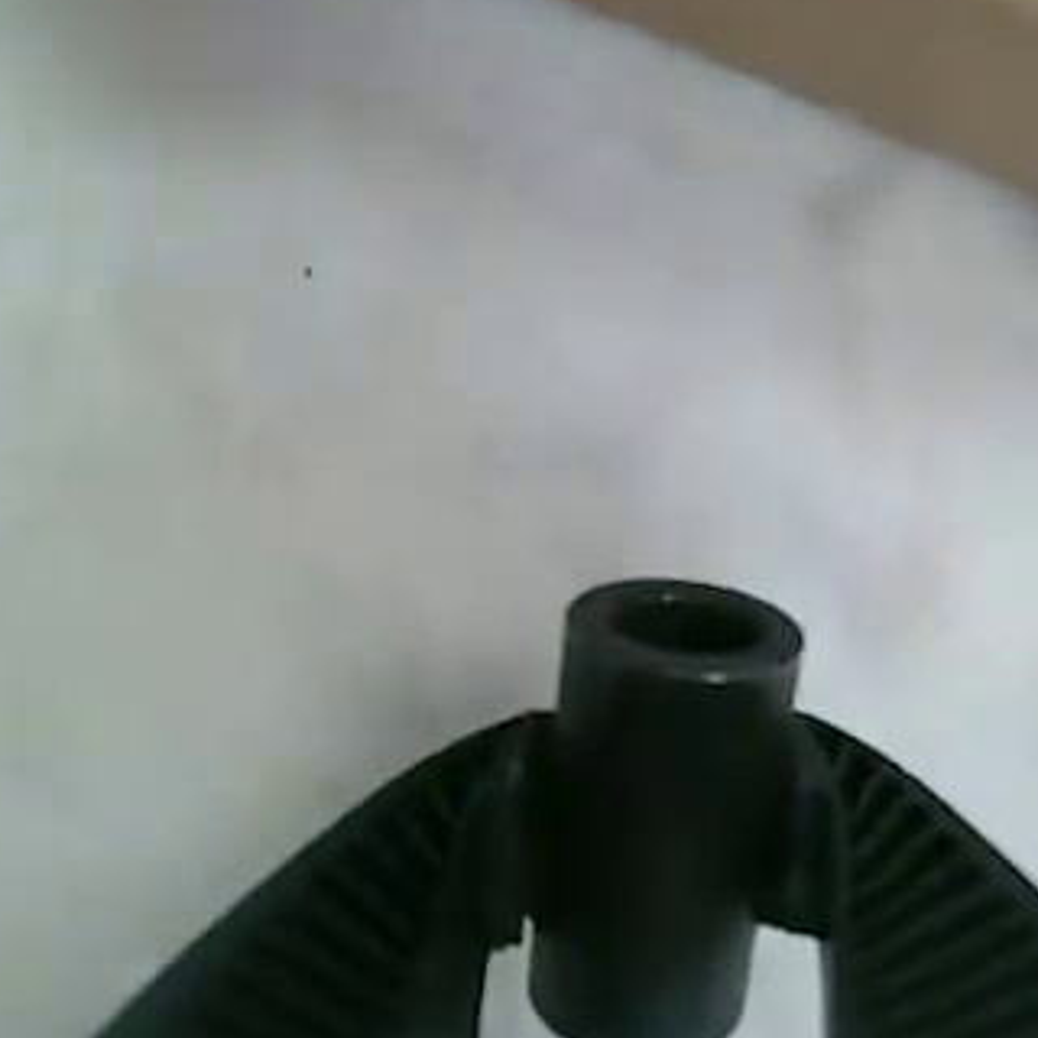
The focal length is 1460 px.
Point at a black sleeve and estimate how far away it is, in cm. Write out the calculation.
Location: (669, 747)
Endpoints: (536, 809), (795, 835)
Span in the image = sqrt((795 - 536)^2 + (835 - 809)^2) = 260 px
Actual span ≈ 2.1 cm
Distance from the camera = focal length * actual span / span in the image = 1460 * 2.1 / 260 = 11.8 cm
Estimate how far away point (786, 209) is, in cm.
14.2
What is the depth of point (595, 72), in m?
0.14
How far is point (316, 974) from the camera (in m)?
0.09
